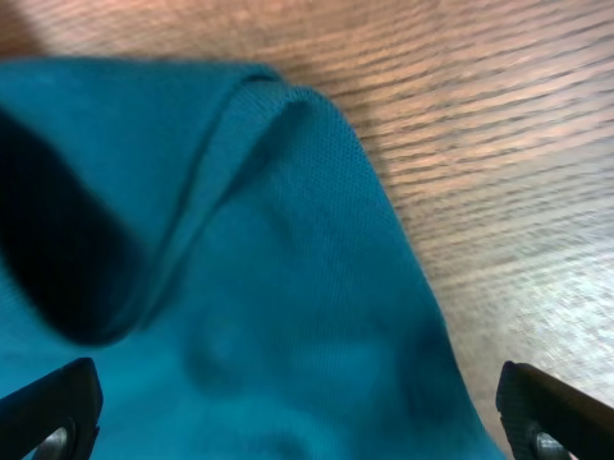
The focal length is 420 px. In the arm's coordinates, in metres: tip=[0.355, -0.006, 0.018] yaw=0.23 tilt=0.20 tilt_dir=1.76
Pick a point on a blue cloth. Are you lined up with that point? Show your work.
Blue cloth: pixel (234, 294)
Spot straight below the gripper: (307, 322)
Offset right in the picture ≈ -0.021 m
Offset up in the picture ≈ 0.009 m
Picture right, in the arm's axes = (cos(yaw), sin(yaw)) = (cos(0.23), sin(0.23)) = (0.974, 0.228)
Picture up, in the arm's axes = (-sin(yaw), cos(yaw)) = (-0.228, 0.974)
Move = offset right · picture right + offset up · picture up = -0.021 · (0.974, 0.228) + 0.009 · (-0.228, 0.974) = (-0.023, 0.004) m
Target = tip + move = (0.355, -0.006) + (-0.023, 0.004) = (0.332, -0.002) m
Length of the move = √((-0.023)² + 0.004²) = 0.023 m
Lined up (within 0.02 m)? 0.023 ≥ 0.02, so no
